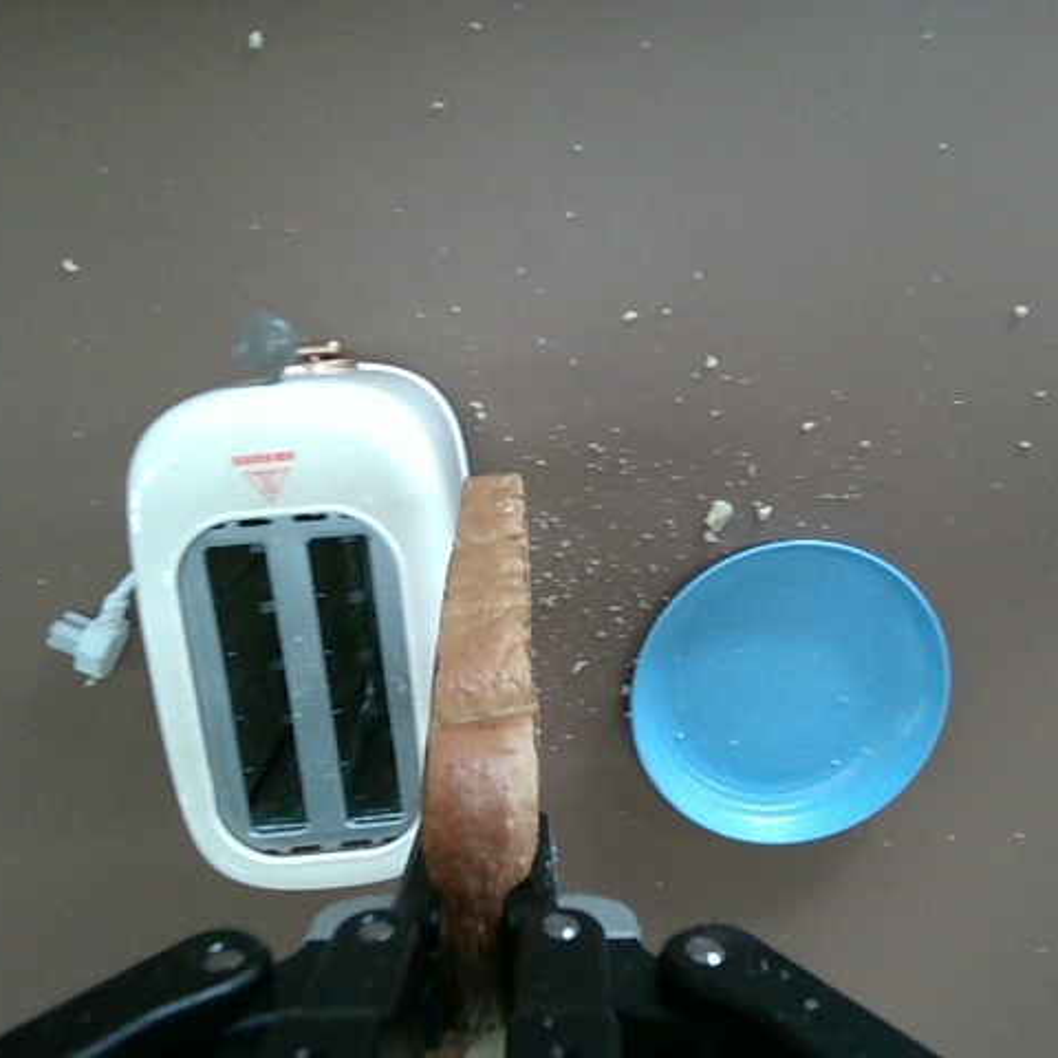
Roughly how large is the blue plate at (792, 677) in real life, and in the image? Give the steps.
True size ≈ 19.4 cm
Opposite edges: (633, 692), (948, 692)
Size in pixels = 948 − 633 = 315 px
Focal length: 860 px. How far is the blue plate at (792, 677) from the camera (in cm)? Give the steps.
Distance = focal length × true size / size in pixels = 860 × 19.4 / 315 = 53.0 cm
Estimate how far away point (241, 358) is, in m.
0.47
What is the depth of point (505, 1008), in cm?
12.7
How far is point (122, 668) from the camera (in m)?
0.51
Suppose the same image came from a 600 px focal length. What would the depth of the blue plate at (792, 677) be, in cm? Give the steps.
Distance = focal length × true size / size in pixels = 600 × 19.4 / 315 = 37.0 cm
